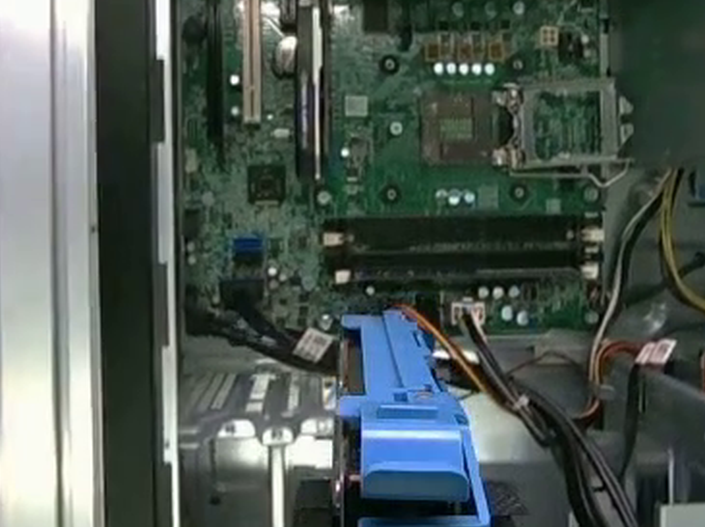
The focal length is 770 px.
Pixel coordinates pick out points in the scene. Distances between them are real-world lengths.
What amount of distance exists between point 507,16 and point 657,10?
87 millimetres

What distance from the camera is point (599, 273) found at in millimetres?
448

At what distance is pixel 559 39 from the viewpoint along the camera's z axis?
17.28 inches

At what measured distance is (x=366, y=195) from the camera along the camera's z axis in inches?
17.39

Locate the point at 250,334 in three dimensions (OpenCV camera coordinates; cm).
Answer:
(-5.2, 3.6, 39.1)

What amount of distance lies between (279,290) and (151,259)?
6.33 inches

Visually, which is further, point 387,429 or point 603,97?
point 603,97

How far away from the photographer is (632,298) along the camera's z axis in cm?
46.2

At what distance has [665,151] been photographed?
384 millimetres

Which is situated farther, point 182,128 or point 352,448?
point 182,128

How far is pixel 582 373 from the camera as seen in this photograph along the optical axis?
1.513ft

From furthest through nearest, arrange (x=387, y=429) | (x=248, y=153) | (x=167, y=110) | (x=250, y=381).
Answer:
(x=248, y=153) → (x=250, y=381) → (x=167, y=110) → (x=387, y=429)

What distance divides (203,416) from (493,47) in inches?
10.18

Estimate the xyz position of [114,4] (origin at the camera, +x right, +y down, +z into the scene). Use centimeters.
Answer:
(-8.7, -9.5, 27.5)

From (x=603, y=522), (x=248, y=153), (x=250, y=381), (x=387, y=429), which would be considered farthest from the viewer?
(x=248, y=153)

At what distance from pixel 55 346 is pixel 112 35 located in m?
0.240

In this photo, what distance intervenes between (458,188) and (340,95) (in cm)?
8.7

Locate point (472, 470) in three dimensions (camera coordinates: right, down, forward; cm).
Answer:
(2.0, 3.5, 13.2)

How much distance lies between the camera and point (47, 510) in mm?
462

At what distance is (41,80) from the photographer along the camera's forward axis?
0.445 meters

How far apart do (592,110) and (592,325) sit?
0.126 m

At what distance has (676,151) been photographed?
1.222ft

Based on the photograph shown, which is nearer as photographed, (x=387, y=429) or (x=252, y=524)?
(x=387, y=429)
